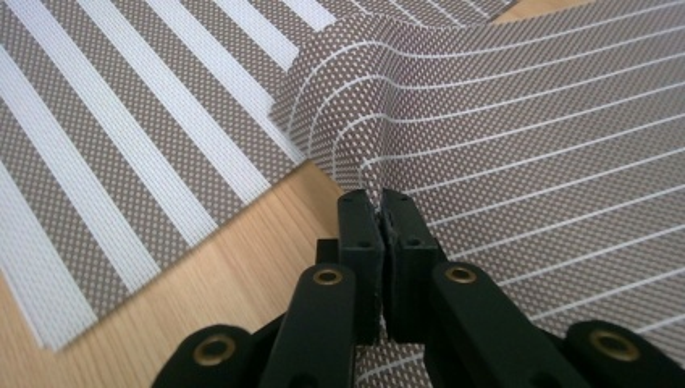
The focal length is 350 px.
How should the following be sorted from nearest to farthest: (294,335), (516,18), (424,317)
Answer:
1. (294,335)
2. (424,317)
3. (516,18)

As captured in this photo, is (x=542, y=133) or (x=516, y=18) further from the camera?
(x=516, y=18)

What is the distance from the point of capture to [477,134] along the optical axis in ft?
0.400

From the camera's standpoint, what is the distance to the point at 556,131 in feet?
0.405

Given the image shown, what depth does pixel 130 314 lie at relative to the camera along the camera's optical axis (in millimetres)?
112

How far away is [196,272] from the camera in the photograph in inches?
4.61

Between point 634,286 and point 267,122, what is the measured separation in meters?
0.128

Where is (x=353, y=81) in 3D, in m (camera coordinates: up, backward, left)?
(0.031, -0.097, -0.003)

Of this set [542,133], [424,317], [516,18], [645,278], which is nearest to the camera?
[424,317]

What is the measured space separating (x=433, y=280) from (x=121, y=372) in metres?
0.101

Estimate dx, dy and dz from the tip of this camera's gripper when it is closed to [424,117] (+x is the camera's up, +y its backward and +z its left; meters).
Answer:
(0.034, -0.012, -0.020)

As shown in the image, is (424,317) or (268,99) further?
(268,99)

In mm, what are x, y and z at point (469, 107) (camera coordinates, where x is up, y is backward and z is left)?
(31, -128, -46)

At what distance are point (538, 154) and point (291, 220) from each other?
0.287ft

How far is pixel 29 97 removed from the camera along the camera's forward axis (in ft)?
0.452

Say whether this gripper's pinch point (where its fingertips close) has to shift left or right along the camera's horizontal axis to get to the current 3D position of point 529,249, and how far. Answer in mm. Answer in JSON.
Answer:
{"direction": "right", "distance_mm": 45}

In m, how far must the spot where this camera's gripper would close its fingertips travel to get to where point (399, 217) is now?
0.029

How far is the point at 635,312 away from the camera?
0.095 meters

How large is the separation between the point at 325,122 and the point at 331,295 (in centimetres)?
5.3

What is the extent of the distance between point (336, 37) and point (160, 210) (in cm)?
8.3

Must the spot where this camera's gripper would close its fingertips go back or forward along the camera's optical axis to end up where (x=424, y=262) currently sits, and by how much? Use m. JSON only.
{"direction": "back", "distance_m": 0.040}

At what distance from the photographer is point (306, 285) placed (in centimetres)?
6.5

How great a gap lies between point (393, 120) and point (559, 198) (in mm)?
58

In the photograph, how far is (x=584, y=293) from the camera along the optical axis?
96 mm

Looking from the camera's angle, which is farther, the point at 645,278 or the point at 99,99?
the point at 99,99

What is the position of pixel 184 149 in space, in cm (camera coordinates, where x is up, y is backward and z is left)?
(1.6, -13.1, 5.9)

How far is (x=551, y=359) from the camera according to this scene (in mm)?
48
